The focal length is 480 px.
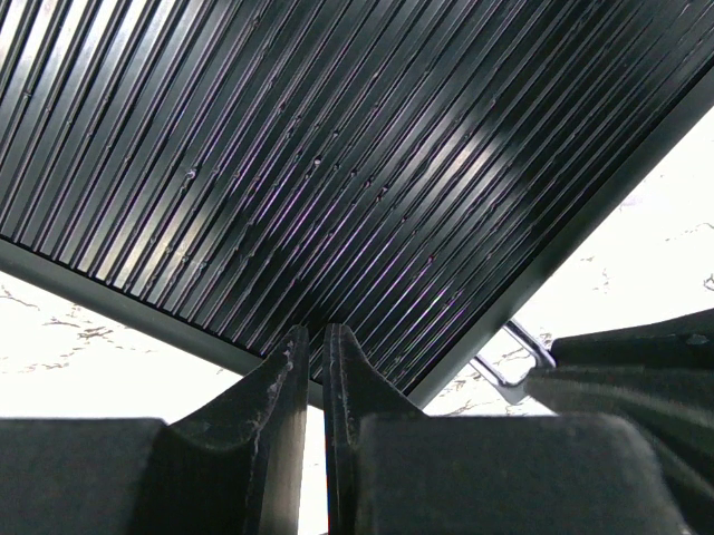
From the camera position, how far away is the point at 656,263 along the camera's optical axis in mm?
238

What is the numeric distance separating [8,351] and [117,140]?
0.11 metres

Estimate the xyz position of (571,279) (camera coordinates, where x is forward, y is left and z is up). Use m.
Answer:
(0.235, -0.103, -0.006)

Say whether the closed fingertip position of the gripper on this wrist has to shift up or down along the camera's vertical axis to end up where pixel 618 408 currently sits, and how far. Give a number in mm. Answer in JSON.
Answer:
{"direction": "down", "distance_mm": 20}

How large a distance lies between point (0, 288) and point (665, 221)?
0.30 meters

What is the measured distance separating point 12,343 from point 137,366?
5.4 centimetres

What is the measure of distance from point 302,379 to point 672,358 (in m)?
0.10

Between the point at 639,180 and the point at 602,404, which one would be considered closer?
the point at 602,404

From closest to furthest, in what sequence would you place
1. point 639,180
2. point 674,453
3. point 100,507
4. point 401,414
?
point 100,507, point 401,414, point 674,453, point 639,180

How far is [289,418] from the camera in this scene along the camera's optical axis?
93mm

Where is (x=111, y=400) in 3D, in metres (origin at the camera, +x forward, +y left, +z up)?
(0.232, 0.121, -0.066)

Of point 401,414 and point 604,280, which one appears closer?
point 401,414

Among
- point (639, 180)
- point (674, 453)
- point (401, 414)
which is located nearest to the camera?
point (401, 414)

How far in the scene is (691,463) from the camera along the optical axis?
0.416ft

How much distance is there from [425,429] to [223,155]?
18.1 centimetres

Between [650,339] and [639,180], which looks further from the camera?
[639,180]

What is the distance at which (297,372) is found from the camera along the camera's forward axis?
0.367 ft

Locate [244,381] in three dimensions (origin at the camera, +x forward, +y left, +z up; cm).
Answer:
(9.3, 2.2, -2.2)

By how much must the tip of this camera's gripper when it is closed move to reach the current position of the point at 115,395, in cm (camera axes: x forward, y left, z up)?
(8.2, 10.7, -4.2)

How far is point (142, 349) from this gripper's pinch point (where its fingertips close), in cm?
11.5

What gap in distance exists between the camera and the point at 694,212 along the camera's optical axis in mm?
227

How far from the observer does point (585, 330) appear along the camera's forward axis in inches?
9.93

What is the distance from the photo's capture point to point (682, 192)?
0.22m

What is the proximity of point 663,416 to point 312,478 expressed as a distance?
205mm

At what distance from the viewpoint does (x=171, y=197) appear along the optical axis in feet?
0.65

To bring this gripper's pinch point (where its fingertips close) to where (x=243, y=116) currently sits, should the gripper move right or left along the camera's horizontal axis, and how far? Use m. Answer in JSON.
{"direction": "left", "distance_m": 0.033}

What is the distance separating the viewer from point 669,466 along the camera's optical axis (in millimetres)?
133
